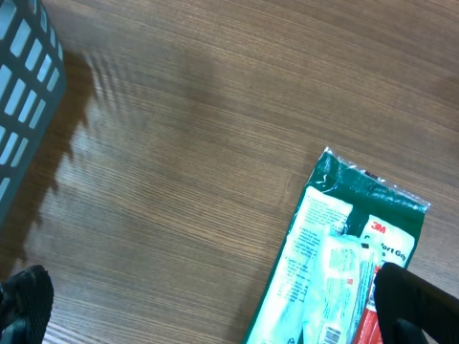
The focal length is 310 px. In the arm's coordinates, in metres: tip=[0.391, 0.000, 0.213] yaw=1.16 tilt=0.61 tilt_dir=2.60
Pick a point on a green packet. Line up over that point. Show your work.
Green packet: pixel (359, 206)
Spot straight below the gripper: (192, 237)
Gap right in the picture ≈ 0.173 m
Gap up in the picture ≈ 0.034 m
Picture right, in the arm's axes = (cos(yaw), sin(yaw)) = (cos(1.16), sin(1.16)) = (0.399, 0.917)
Picture up, in the arm's axes = (-sin(yaw), cos(yaw)) = (-0.917, 0.399)
Move = gap right · picture right + gap up · picture up = 0.173 · (0.399, 0.917) + 0.034 · (-0.917, 0.399) = (0.038, 0.172) m
Target = tip + move = (0.391, 0.000) + (0.038, 0.172) = (0.429, 0.172) m
Length of the move = √(0.038² + 0.172²) = 0.176 m
Lined up to begin with (within 0.02 m)? 0.176 ≥ 0.02, so no
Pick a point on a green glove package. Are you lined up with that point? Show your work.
Green glove package: pixel (354, 230)
Spot straight below the gripper: (192, 237)
Gap right in the picture ≈ 0.165 m
Gap up in the picture ≈ 0.009 m
Picture right, in the arm's axes = (cos(yaw), sin(yaw)) = (cos(1.16), sin(1.16)) = (0.399, 0.917)
Picture up, in the arm's axes = (-sin(yaw), cos(yaw)) = (-0.917, 0.399)
Move = gap right · picture right + gap up · picture up = 0.165 · (0.399, 0.917) + 0.009 · (-0.917, 0.399) = (0.058, 0.155) m
Target = tip + move = (0.391, 0.000) + (0.058, 0.155) = (0.449, 0.155) m
Length of the move = √(0.058² + 0.155²) = 0.165 m
Lined up (within 0.02 m)? 0.165 ≥ 0.02, so no
